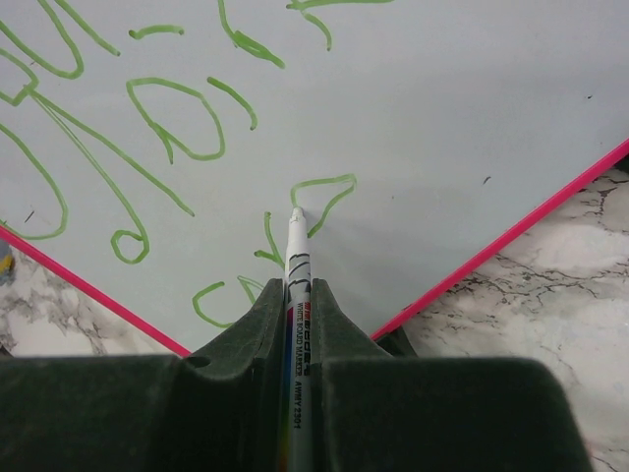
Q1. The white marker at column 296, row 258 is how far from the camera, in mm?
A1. 152 mm.

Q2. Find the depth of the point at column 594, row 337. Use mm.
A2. 183 mm.

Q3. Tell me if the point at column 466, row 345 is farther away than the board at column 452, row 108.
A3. Yes.

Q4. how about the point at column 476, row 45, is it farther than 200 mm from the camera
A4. No.

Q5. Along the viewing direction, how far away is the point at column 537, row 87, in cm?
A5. 15.5 cm.

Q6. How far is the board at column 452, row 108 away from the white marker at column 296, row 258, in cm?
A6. 8.9 cm.

